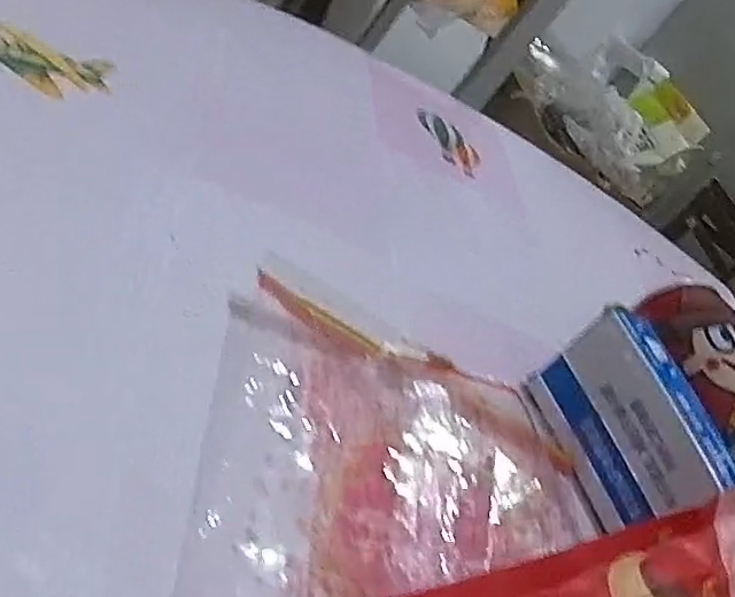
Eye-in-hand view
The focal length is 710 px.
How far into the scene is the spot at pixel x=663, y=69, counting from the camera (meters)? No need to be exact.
~1.84 m
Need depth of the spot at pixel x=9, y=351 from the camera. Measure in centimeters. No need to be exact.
~15 cm
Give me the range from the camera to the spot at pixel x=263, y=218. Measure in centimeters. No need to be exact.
~24 cm
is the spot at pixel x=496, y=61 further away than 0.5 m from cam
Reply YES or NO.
YES
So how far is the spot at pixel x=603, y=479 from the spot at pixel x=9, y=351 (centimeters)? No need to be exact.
~20 cm
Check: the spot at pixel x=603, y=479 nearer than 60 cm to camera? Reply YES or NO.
YES
